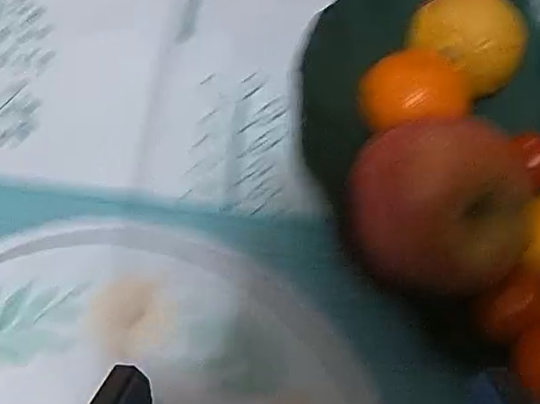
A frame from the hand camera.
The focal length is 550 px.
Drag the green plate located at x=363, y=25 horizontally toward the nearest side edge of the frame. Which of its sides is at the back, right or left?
Left
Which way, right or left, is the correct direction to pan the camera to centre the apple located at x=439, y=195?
Right
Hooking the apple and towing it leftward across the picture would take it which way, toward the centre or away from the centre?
Toward the centre
